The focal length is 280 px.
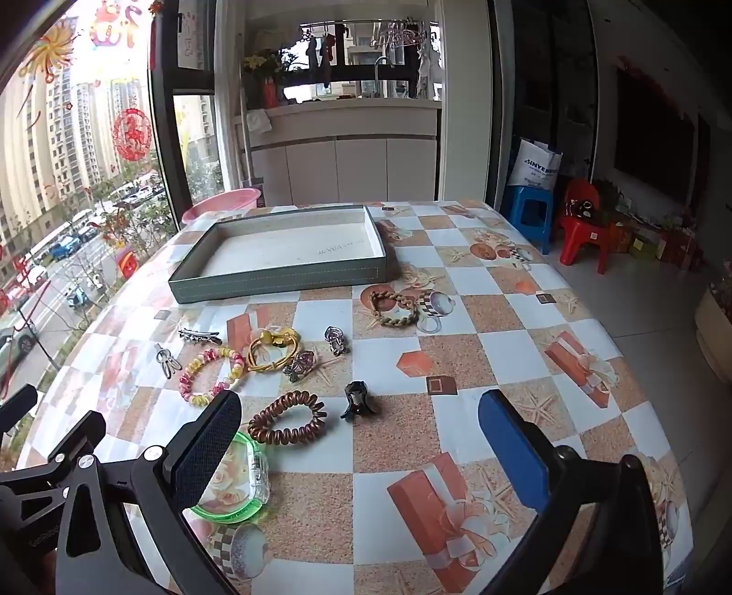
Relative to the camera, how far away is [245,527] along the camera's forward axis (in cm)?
13.5

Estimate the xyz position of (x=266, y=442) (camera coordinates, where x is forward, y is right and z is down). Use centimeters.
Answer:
(17.6, -6.5, 9.1)

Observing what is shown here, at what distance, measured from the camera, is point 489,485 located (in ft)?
0.502

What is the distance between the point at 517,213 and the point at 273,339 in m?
1.717

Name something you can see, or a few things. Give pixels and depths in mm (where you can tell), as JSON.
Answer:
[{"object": "yellow cord bracelet", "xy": [275, 350]}, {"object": "blue stool", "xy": [531, 213], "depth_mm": 1494}, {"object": "grey tray", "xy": [275, 279], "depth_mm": 327}, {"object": "long dark hair clip", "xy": [200, 337], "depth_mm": 274}, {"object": "brown spiral hair tie", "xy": [288, 418]}, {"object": "green bangle", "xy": [238, 476]}]

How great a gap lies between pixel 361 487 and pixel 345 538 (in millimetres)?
38

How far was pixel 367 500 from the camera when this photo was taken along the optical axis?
155mm

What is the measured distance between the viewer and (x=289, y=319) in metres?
0.300

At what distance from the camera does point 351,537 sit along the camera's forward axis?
134 millimetres

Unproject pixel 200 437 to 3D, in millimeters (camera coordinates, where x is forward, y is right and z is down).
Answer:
(72, -50, 39)

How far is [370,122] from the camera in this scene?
1.286 metres

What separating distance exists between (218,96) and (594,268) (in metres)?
2.647

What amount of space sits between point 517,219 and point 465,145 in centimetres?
57.5

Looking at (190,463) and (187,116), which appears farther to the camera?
(187,116)

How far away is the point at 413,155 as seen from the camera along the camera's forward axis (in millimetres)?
1405

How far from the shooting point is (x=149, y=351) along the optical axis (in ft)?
0.856

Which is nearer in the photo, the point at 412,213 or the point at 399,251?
the point at 399,251
